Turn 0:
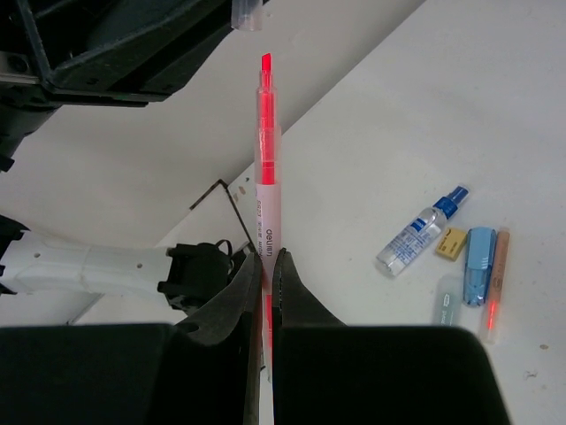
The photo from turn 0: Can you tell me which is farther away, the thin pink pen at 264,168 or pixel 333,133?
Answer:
pixel 333,133
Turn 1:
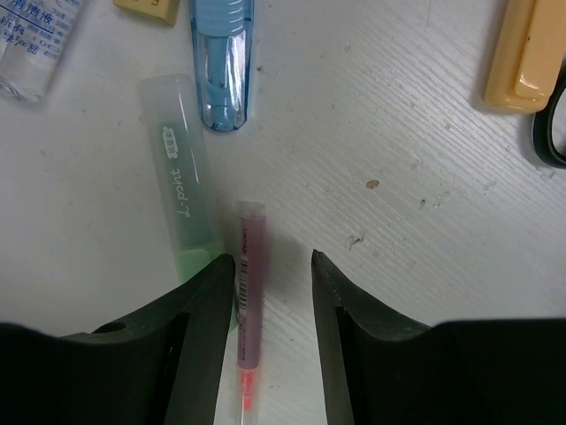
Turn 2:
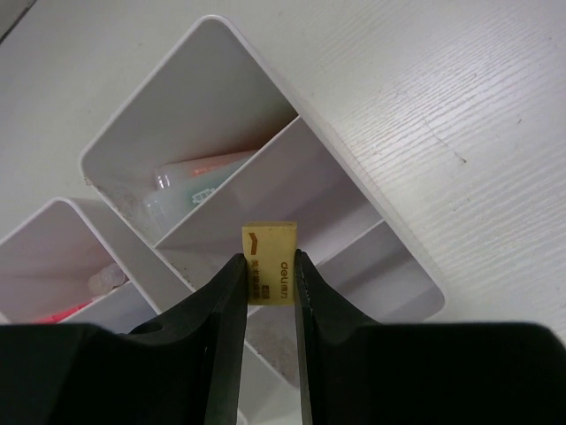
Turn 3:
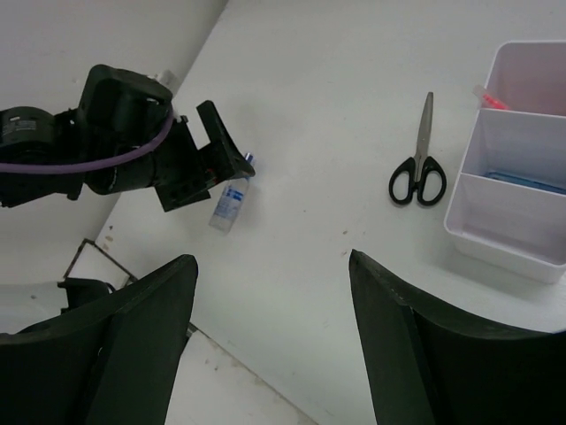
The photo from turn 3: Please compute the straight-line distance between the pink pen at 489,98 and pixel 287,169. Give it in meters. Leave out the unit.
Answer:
0.29
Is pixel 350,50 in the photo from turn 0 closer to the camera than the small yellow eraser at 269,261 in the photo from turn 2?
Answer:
No.
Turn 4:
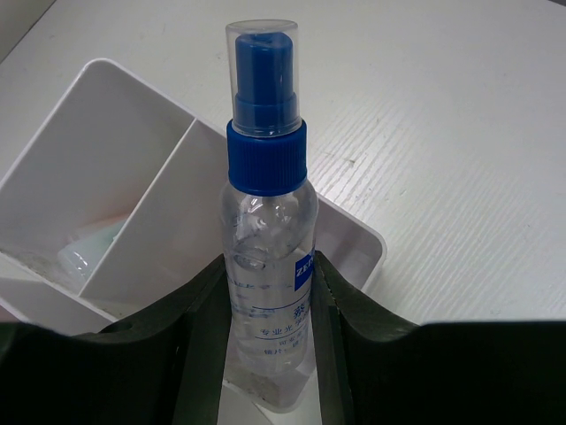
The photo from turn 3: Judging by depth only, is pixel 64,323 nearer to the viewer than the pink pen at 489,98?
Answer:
Yes.
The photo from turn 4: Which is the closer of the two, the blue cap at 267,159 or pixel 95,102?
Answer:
blue cap at 267,159
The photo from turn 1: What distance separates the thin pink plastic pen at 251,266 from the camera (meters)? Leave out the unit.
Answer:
0.16
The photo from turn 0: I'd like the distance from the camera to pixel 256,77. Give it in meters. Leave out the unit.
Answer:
0.64
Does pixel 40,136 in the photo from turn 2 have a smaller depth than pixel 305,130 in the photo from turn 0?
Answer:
Yes.
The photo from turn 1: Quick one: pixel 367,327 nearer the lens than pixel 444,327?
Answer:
No.
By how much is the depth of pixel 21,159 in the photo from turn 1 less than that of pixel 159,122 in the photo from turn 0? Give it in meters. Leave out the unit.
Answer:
0.46
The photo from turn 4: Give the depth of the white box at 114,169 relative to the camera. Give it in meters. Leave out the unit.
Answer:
0.18
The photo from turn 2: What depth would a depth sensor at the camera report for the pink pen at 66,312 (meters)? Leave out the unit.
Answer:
0.21
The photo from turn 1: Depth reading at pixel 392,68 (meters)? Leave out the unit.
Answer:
0.15
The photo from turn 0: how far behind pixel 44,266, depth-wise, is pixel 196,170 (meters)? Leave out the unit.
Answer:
0.30
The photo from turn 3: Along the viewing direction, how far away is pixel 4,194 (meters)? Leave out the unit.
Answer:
0.30
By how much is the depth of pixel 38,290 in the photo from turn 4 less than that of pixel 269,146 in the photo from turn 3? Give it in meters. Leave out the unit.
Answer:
0.40
